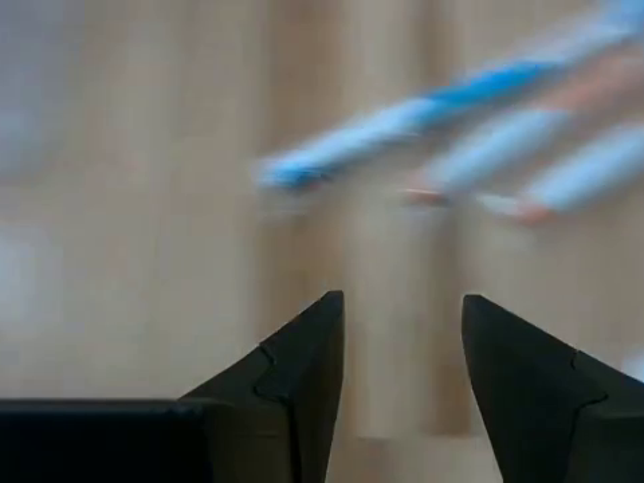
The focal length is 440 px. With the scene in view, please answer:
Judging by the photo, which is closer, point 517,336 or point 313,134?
point 517,336

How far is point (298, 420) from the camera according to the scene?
0.062m

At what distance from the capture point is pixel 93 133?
0.204 meters

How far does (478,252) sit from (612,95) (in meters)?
0.088

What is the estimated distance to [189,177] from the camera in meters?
0.190

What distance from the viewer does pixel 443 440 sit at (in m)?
0.147

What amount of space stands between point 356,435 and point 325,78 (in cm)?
14.6

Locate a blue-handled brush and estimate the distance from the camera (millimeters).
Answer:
(396,128), 175 millimeters

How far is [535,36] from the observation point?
0.179 m

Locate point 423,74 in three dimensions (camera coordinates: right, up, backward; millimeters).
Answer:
(44, 72, -184)

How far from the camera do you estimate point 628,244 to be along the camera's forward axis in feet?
0.498

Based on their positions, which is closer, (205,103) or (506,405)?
(506,405)

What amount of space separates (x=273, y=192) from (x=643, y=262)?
146mm

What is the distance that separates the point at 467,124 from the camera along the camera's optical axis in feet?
0.573

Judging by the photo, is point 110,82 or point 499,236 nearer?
point 499,236

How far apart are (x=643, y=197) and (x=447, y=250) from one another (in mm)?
79

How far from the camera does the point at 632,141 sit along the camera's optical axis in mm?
160

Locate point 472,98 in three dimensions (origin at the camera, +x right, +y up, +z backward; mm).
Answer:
(63, 60, -176)
